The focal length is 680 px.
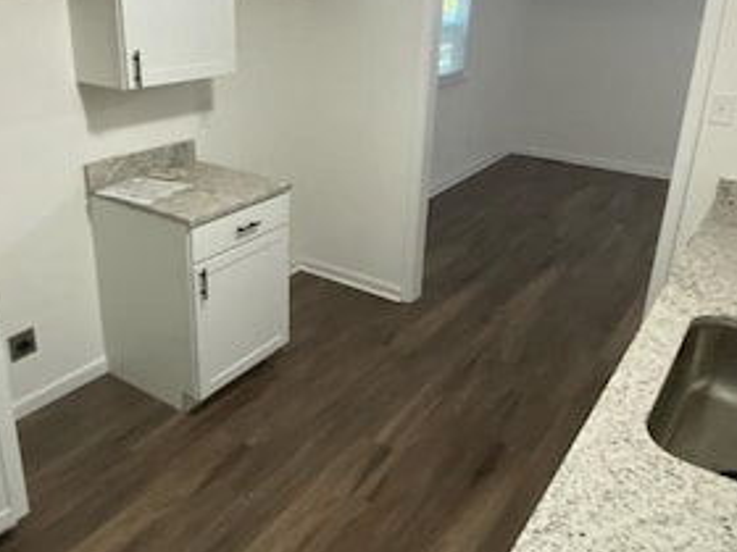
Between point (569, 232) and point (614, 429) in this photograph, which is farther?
point (569, 232)

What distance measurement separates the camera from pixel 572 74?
631 cm

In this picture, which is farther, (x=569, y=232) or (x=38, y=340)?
(x=569, y=232)

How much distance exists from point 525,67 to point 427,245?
9.09 ft

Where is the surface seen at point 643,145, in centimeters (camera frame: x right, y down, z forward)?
(242, -120, 625)

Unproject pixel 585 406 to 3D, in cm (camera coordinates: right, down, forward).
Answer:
(91, 53, 308)

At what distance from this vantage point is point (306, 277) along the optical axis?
4135mm

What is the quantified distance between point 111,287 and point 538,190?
155 inches

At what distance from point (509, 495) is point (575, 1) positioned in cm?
495

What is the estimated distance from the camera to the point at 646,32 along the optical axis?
233 inches

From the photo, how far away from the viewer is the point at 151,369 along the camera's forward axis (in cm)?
293

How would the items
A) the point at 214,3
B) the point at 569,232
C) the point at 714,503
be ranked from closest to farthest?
1. the point at 714,503
2. the point at 214,3
3. the point at 569,232

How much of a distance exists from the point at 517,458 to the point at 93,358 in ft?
6.11

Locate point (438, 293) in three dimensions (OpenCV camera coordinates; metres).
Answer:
(0.38, 0.07, 4.02)

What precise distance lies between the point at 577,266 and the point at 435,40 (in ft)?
6.11

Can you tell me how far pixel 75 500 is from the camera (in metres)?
2.42

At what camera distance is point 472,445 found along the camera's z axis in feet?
9.26

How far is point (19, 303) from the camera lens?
2657mm

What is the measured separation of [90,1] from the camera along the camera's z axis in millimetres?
2386

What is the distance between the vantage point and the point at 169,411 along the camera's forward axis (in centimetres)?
290

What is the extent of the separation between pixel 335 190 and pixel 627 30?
3.60 m

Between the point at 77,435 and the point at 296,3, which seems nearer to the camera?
the point at 77,435

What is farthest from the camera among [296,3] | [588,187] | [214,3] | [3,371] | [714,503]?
[588,187]
